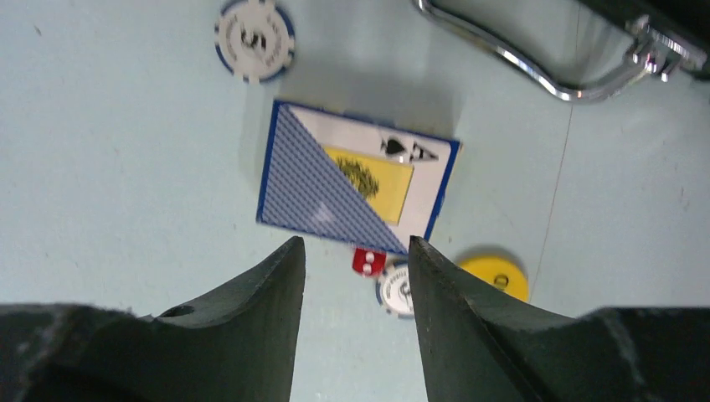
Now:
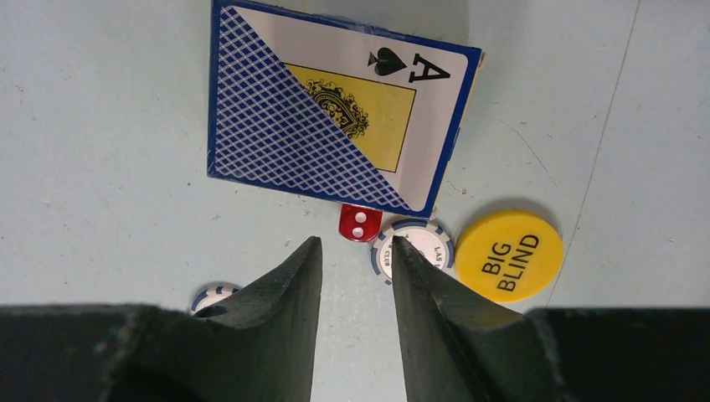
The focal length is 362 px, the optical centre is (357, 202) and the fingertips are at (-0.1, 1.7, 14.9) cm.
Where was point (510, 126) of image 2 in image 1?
[483, 193]
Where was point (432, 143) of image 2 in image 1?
[425, 204]
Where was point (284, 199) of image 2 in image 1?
[309, 242]
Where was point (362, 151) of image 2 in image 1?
[373, 208]
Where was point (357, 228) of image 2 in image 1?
[367, 266]
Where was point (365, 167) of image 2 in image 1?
[375, 220]
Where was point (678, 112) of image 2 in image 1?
[608, 185]
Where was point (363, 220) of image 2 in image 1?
[372, 260]
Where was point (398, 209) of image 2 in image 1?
[399, 253]
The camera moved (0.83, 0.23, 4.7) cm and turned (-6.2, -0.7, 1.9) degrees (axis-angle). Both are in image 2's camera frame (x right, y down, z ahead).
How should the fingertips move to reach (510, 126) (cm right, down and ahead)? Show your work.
Match in image 1: (483, 193)
Lens distortion: small
Without the rotation = (483, 193) rotated by (6.2, 0.7, -1.9) degrees = (488, 149)
Parallax in y = 149 - 126 = 23 px
Pixels from centre = 149 - 202 = -53 px
Depth = (focal length · move down - pixels from centre · move ahead) / parallax = (362 · 0.23 - (-53) · 4.7) / 23 = (83.26 - (-249.1)) / 23 = 332.36 / 23 = 14.5 cm
Right of the camera = (x - centre x) · depth / focal length = (510 - 357) · 14.5 / 362 = 6.1 cm
Down from the camera = (y - centre y) · depth / focal length = (126 - 202) · 14.5 / 362 = -3.0 cm
From the fingertips = (right, down, depth) - fingertips = (6.1, -3.0, 14.5) - (-0.1, 1.7, 14.9) = (6.2, -4.7, -0.4) cm
Would closing now pinch that exact spot? no
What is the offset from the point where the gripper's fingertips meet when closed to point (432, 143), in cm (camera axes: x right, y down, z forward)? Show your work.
Match in image 1: (425, 204)
Lens distortion: small, but the parallax is too slight for a reliable depth
Estimated depth ≈ 13.2 cm
Right of the camera = (x - centre x) · depth / focal length = (432 - 357) · 13.2 / 362 = 2.7 cm
Down from the camera = (y - centre y) · depth / focal length = (143 - 202) · 13.2 / 362 = -2.2 cm
From the fingertips = (right, down, depth) - fingertips = (2.7, -2.2, 13.2) - (-0.1, 1.7, 14.9) = (2.8, -3.9, -1.7) cm
Would closing now pinch that exact spot? no
